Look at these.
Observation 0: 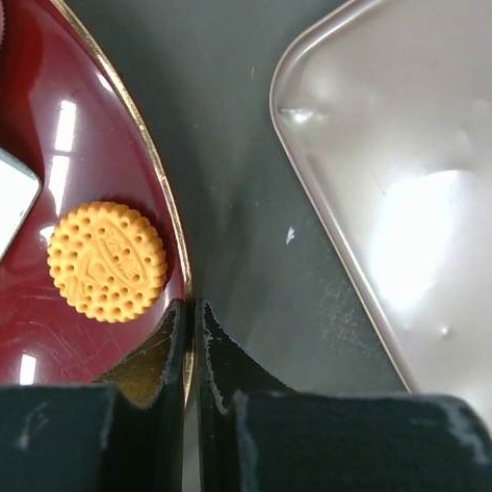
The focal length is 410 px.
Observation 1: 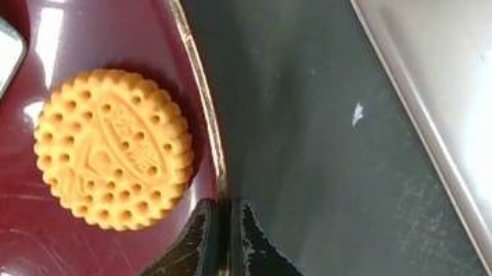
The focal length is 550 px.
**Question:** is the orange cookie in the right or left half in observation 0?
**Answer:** left

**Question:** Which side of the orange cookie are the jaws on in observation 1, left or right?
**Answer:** right

